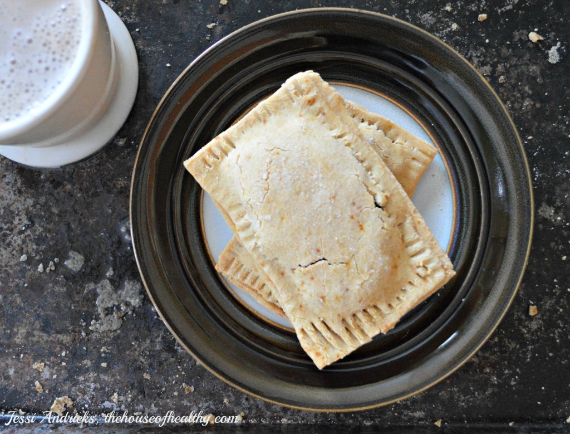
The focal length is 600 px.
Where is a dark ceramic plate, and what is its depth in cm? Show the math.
Pixel: (461, 151)
Edges: (142, 273), (518, 142)
Apparent size = sqrt((518 - 142)**2 + (273 - 142)**2) = 398 px
Real size ~ 21.6 cm
Distance from the camera = focal length * real size / apparent size = 600 * 21.6 / 398 = 32.6 cm
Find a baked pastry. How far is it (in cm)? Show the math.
Pixel: (321, 217)
Edges: (255, 107), (389, 329)
Apparent size = sqrt((389 - 255)**2 + (329 - 107)**2) = 259 px
Real size ~ 13.0 cm
Distance from the camera = focal length * real size / apparent size = 600 * 13.0 / 259 = 30.1 cm
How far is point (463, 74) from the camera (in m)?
0.317
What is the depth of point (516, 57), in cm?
35.9
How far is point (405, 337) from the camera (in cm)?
33.3
